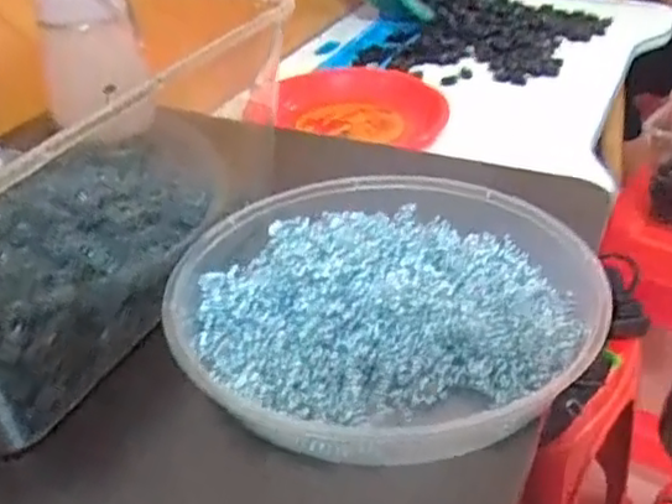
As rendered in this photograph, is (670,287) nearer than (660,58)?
Yes

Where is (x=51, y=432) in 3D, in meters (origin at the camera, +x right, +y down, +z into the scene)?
(-0.138, 0.088, 0.395)

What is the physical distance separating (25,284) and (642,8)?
1111mm

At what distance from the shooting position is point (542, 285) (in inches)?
18.21

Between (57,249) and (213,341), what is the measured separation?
0.305 ft

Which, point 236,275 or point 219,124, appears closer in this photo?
point 236,275

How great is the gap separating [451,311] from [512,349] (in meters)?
0.041

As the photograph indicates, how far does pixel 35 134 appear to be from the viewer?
67.3 centimetres

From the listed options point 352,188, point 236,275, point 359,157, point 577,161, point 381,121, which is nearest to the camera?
point 236,275

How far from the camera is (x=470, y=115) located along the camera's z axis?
109.1 cm

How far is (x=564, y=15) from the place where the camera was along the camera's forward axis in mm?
1263

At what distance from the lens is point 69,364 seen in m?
0.401

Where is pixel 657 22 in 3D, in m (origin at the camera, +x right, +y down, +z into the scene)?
(0.506, -0.361, 1.224)

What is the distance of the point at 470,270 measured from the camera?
472 millimetres

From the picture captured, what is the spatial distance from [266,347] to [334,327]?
38mm

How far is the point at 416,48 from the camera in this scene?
3.737 ft

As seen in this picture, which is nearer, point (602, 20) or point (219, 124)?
point (219, 124)

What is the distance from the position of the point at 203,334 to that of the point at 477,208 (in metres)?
0.193

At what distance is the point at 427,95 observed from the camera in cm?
95.6

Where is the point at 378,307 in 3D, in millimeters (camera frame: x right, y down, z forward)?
(23, 30, 431)

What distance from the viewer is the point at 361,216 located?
51.9 cm

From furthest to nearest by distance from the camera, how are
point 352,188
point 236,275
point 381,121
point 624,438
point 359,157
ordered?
point 624,438 → point 381,121 → point 359,157 → point 352,188 → point 236,275

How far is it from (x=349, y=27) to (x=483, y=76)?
34.5 cm
